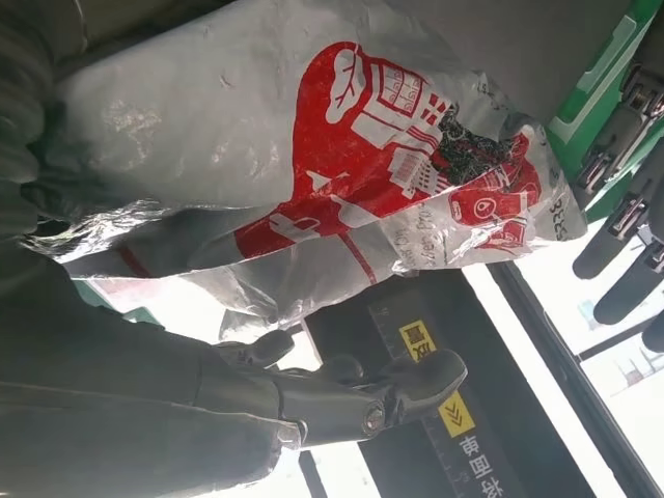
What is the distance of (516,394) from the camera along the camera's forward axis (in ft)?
1.04

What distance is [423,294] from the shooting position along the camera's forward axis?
348mm

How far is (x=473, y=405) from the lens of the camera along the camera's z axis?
31.3 centimetres

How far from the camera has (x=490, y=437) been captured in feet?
1.00

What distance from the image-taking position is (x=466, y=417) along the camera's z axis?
31.0 centimetres

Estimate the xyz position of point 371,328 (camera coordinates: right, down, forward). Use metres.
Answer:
(0.031, 0.061, 0.339)

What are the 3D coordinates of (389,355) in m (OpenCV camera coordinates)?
(0.043, 0.079, 0.330)

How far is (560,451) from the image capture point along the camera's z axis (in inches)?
11.82

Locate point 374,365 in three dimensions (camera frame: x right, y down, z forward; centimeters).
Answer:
(3.1, 8.6, 32.7)

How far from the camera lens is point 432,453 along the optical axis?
30.1 centimetres

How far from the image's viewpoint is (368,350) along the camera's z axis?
1.090ft

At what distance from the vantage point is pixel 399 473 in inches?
11.74
